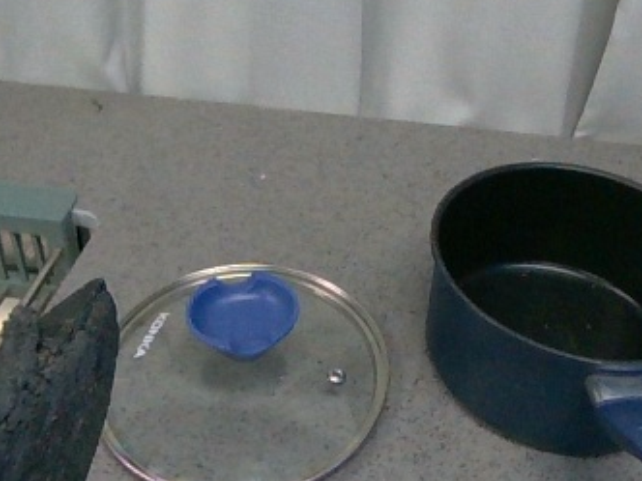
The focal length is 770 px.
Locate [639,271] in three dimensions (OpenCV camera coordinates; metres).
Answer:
(0.207, 0.020, 0.496)

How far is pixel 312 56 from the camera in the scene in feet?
2.209

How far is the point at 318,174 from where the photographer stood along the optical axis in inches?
24.93

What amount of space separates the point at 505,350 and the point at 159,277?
251mm

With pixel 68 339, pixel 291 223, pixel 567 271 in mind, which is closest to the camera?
pixel 68 339

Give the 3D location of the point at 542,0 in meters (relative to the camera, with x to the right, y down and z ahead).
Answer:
(0.180, -0.194, 0.604)

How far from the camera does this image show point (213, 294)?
0.445 m

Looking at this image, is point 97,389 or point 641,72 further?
point 641,72

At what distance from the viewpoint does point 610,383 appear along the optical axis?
36.6 cm

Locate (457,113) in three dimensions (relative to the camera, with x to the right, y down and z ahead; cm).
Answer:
(12.5, -11.7, 69.7)

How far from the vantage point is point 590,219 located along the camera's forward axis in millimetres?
504

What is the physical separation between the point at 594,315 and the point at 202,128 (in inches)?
14.50

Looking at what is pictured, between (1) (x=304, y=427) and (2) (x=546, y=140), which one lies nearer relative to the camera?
(1) (x=304, y=427)

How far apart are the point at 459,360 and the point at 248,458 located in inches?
4.89

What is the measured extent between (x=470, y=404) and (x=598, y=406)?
9.0cm

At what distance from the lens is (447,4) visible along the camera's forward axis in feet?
2.079

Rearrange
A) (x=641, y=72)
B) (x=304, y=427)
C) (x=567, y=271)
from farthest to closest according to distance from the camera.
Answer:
(x=641, y=72), (x=567, y=271), (x=304, y=427)

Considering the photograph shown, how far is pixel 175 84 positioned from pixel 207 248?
22.7 cm

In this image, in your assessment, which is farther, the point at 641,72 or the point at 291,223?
the point at 641,72

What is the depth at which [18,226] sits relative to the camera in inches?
23.21

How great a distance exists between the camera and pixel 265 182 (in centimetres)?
62.4

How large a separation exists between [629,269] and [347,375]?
20.1 centimetres

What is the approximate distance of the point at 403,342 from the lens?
0.492 meters
